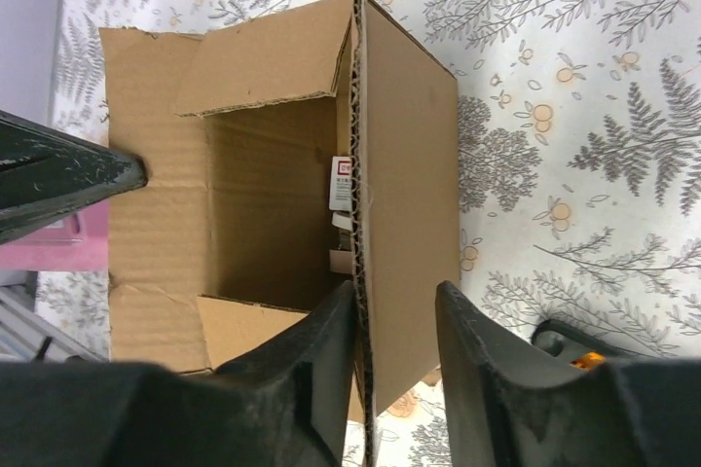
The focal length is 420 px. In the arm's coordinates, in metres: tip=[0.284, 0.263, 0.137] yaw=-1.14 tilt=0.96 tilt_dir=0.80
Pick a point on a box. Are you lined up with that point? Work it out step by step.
Box: pixel (308, 85)
Where the gripper would land if lowered vertically: (495, 264)
Error right in the image ≈ -0.036 m
Error up in the image ≈ 0.077 m
Image right, in the arm's axes = (cos(yaw), sin(yaw)) = (cos(-1.14), sin(-1.14)) = (0.418, -0.909)
Image up, in the arm's axes = (-sin(yaw), cos(yaw)) = (0.909, 0.418)
Move = error right × image right + error up × image up = -0.036 × (0.418, -0.909) + 0.077 × (0.909, 0.418) = (0.055, 0.065) m
Goal = tip + move = (0.284, 0.263) + (0.055, 0.065) = (0.339, 0.328) m
Distance to move = √(0.055² + 0.065²) = 0.085 m
Lined up (within 0.02 m)? 0.085 ≥ 0.02, so no
